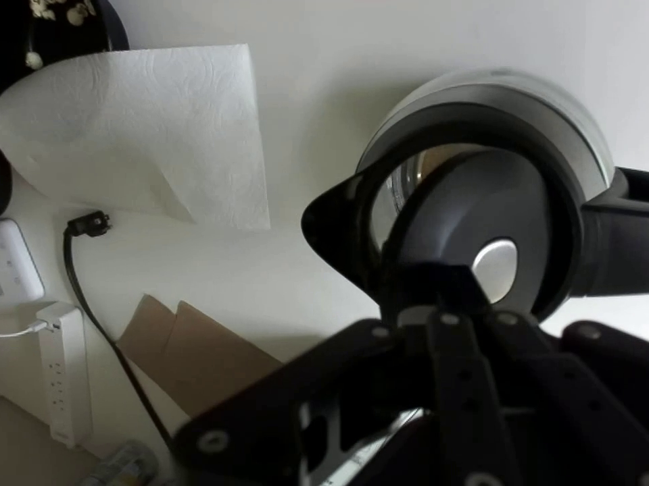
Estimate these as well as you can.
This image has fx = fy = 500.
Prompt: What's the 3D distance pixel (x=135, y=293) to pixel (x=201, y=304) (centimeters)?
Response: ~9.5 centimeters

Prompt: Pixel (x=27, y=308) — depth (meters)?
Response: That's 0.709 meters.

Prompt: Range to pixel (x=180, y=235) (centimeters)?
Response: 57.3 centimeters.

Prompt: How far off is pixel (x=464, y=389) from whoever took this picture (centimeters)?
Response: That's 9.1 centimeters.

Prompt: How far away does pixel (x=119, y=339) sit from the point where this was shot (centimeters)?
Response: The camera is 66.2 centimeters from pixel (x=119, y=339).

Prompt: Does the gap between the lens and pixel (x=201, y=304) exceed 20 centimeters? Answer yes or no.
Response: Yes.

